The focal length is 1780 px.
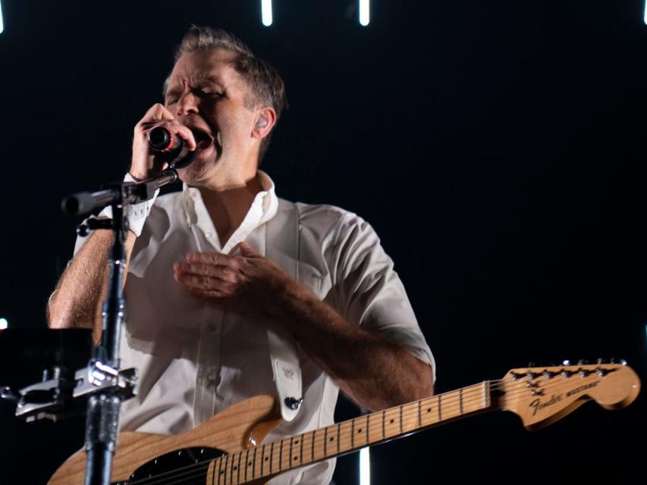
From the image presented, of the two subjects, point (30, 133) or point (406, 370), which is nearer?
point (406, 370)

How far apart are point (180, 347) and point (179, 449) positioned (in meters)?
0.51

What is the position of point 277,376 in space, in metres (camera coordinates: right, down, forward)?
(-0.11, 0.32, 4.26)

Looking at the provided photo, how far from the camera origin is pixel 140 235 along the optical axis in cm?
470

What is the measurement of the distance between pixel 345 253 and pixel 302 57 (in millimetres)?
834

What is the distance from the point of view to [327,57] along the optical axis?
5.27m

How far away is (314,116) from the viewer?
201 inches

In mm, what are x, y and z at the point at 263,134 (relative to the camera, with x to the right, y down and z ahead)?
(-169, -304, 5015)

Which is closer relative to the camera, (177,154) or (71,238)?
(177,154)

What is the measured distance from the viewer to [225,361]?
437 cm

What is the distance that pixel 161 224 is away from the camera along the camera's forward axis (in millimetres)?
4766

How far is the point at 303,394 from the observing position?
4273 mm

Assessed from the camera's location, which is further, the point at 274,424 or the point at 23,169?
the point at 23,169

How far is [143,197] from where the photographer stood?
3.31m

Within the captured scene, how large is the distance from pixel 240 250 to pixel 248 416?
72 cm

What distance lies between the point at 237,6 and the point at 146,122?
3.24ft

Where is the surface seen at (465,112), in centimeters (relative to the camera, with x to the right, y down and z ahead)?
(40, -37, 507)

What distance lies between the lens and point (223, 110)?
490 centimetres

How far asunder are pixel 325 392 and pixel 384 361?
6.4 inches

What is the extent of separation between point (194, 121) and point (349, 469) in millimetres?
1092

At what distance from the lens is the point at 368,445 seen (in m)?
3.72
